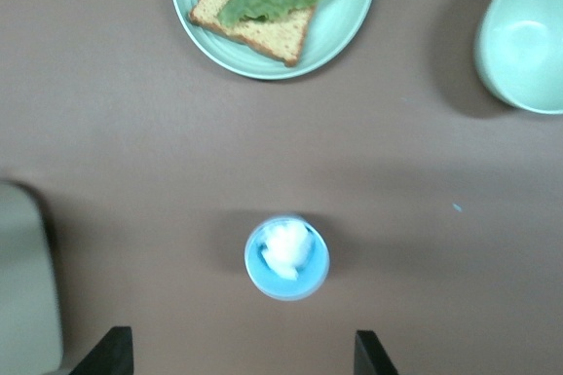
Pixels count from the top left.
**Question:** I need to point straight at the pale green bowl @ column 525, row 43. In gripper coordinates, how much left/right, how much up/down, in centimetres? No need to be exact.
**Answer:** 27 centimetres right; 21 centimetres up.

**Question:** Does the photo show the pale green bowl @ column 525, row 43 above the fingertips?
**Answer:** Yes.

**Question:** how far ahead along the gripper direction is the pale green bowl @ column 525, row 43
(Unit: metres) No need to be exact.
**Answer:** Approx. 0.23 metres.

